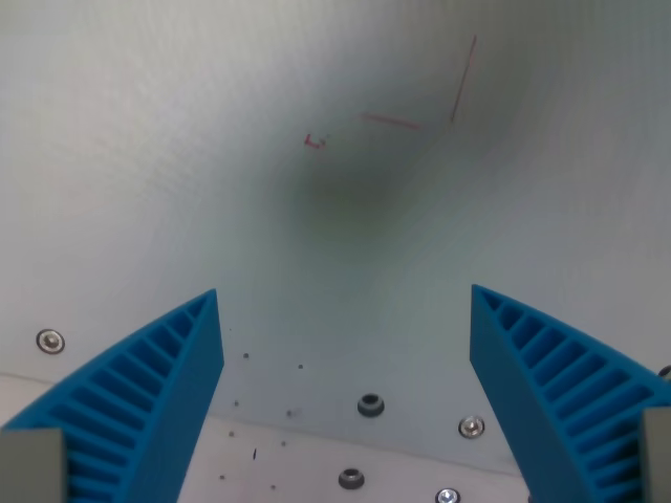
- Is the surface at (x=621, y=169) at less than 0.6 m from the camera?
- Yes.
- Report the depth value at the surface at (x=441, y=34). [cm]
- 34.2 cm.
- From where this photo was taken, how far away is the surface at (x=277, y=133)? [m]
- 0.360 m.
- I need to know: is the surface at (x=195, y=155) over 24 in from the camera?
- No.
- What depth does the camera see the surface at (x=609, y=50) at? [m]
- 0.347 m.
